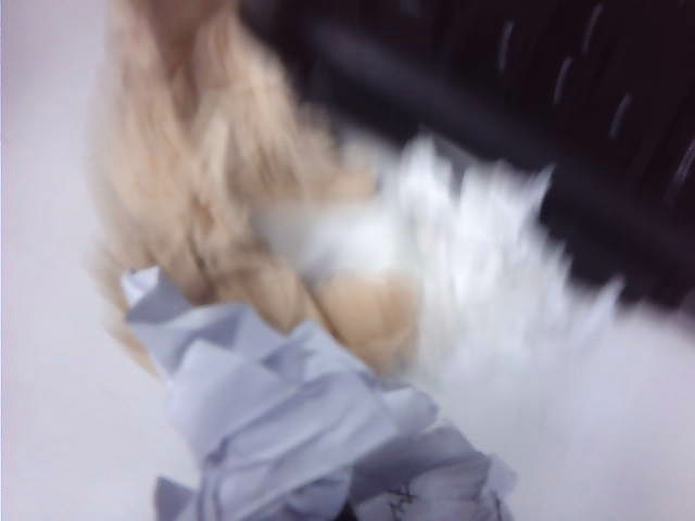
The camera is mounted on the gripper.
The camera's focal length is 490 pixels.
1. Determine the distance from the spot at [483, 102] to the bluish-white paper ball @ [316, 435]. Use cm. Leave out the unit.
10.8
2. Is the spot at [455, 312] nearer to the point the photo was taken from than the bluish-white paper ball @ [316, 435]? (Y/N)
N
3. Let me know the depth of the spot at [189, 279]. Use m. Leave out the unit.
0.128
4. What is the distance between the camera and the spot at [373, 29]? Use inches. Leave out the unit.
5.9
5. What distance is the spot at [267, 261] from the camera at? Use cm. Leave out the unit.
13.4
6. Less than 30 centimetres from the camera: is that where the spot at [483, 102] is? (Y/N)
Y
